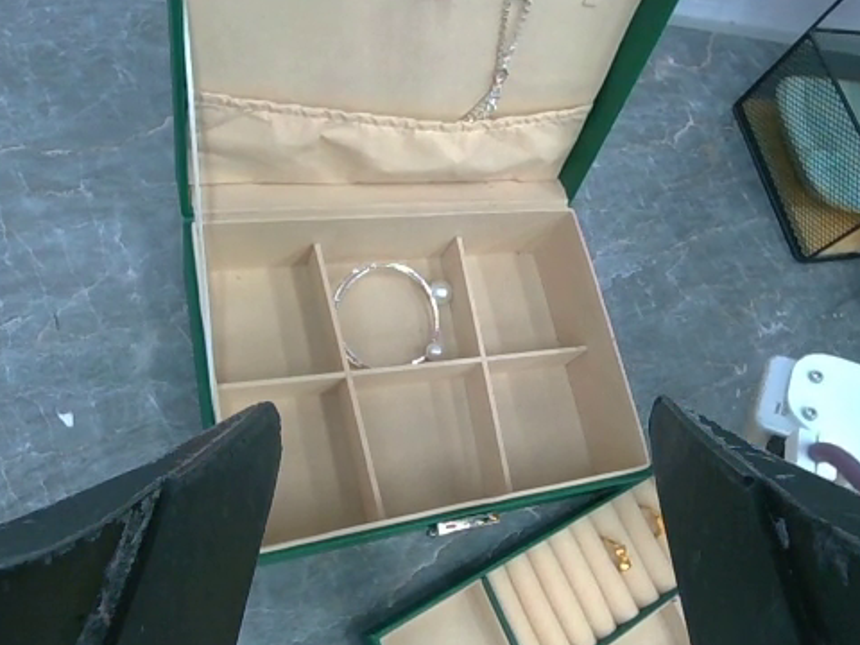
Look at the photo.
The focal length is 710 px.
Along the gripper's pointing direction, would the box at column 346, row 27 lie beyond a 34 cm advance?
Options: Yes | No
No
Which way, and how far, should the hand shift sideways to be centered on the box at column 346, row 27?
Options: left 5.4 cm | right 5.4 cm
left 5.4 cm
